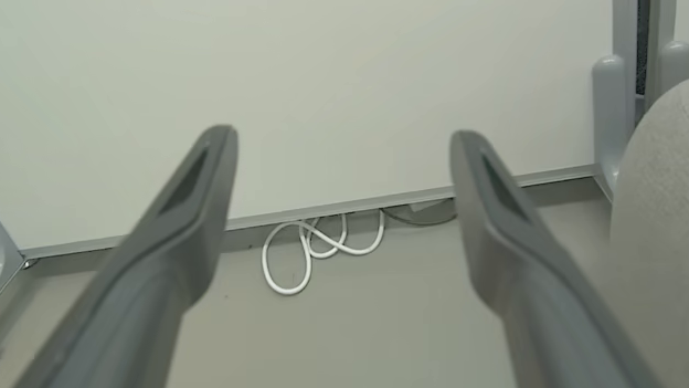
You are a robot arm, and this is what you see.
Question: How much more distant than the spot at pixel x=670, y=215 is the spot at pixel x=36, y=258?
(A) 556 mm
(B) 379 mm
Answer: A

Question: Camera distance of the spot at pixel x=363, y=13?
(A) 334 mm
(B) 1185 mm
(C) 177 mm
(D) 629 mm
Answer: D

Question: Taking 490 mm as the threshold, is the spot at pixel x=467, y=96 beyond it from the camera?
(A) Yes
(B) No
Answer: A

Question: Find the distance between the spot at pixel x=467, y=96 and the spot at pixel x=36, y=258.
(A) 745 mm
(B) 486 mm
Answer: A

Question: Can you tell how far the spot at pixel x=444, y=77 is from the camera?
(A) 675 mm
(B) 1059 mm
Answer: A

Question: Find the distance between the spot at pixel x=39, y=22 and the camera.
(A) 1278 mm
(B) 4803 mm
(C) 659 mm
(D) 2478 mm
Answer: C

